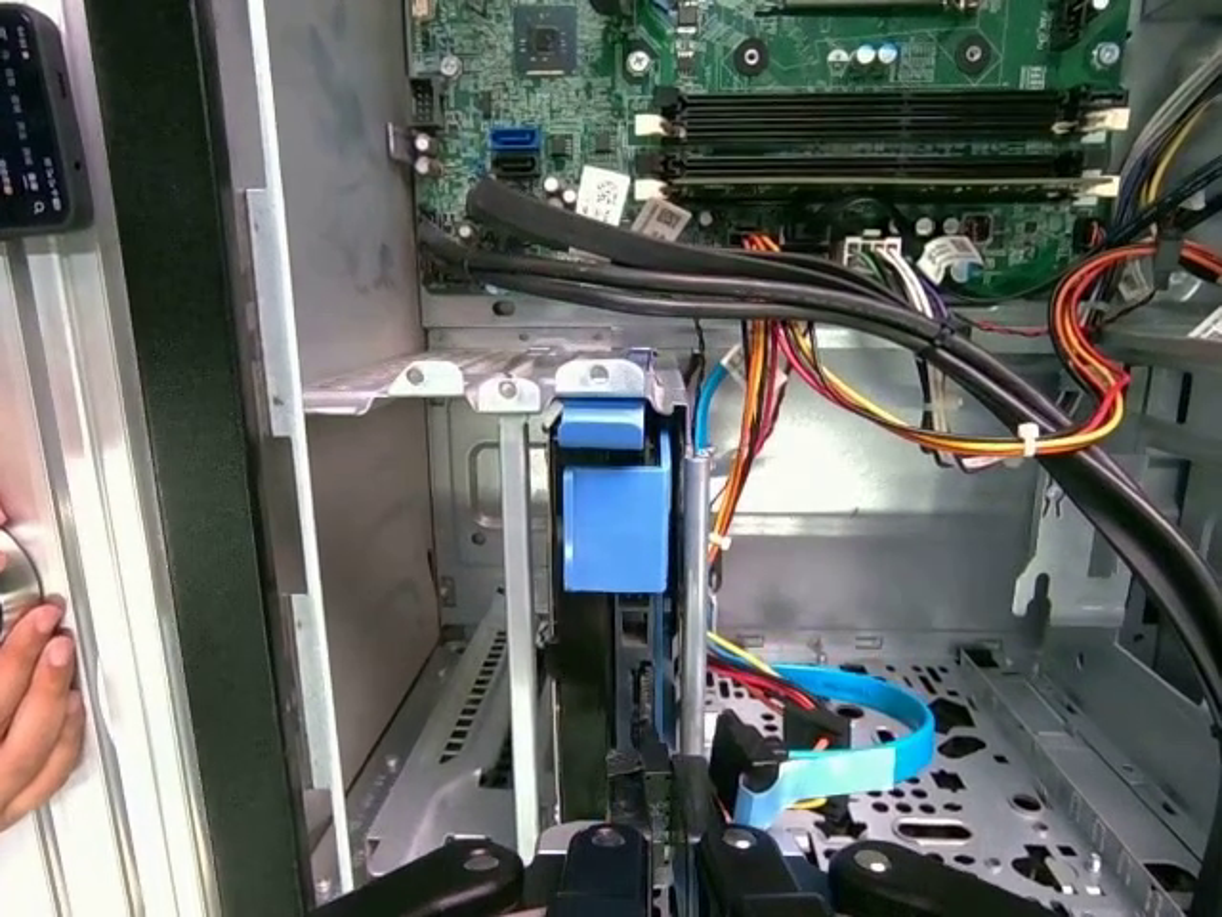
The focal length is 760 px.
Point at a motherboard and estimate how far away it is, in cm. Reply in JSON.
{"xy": [833, 128], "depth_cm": 25.5}
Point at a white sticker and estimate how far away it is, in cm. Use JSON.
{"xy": [604, 190], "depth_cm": 20.6}
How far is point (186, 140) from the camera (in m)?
0.12
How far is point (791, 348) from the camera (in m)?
0.22
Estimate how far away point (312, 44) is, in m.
0.20
